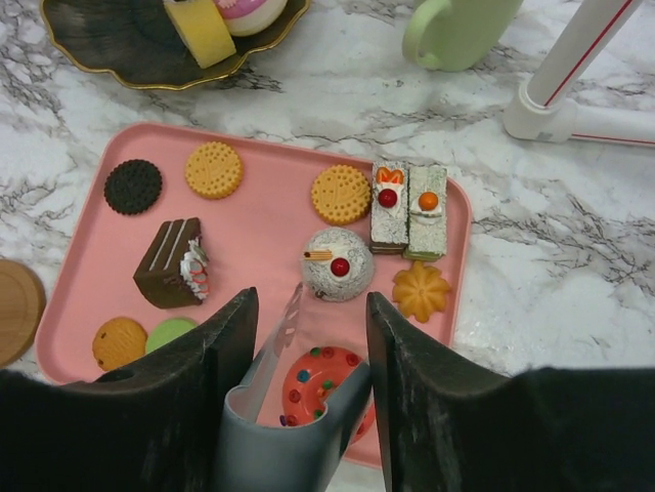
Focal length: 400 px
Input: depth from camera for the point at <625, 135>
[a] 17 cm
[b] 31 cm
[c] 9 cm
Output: b
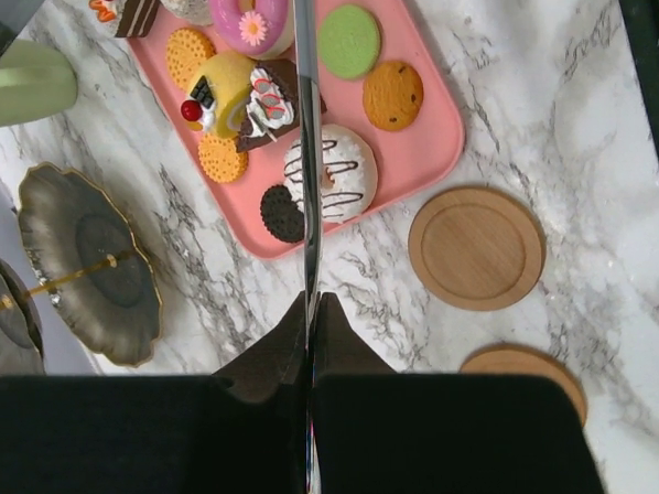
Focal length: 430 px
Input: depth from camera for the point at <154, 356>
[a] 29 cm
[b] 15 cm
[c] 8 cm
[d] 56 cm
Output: d
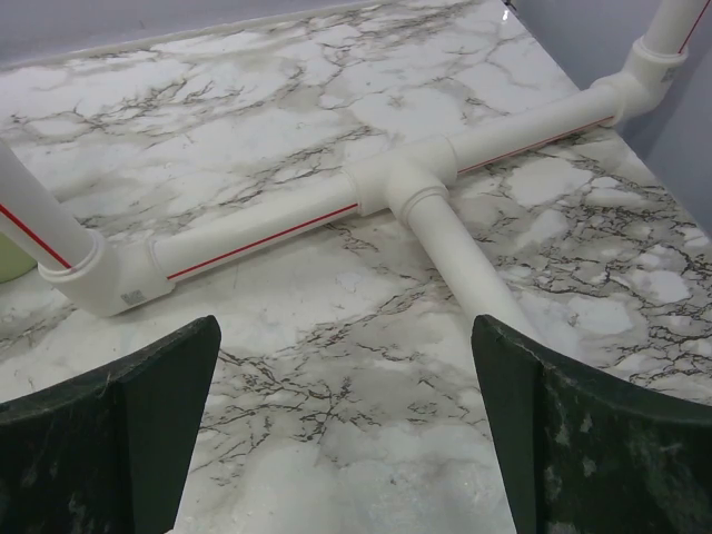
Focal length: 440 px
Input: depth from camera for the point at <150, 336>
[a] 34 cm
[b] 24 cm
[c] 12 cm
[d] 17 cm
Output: b
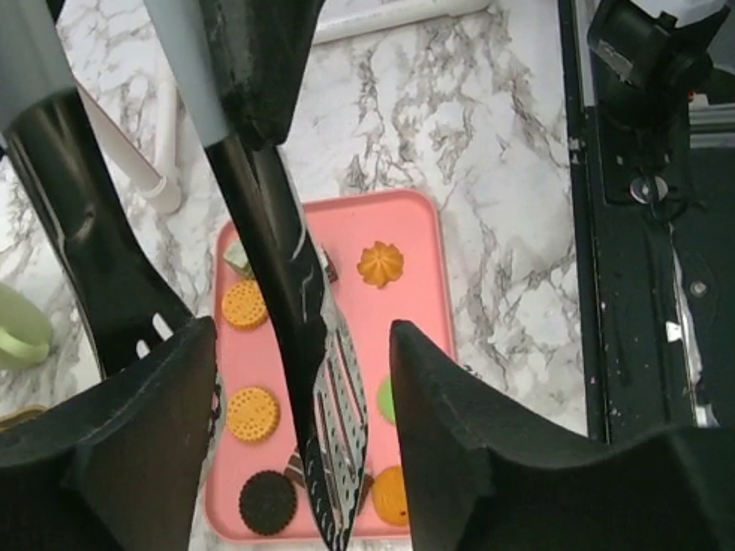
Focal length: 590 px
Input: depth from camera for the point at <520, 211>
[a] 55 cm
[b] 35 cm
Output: a
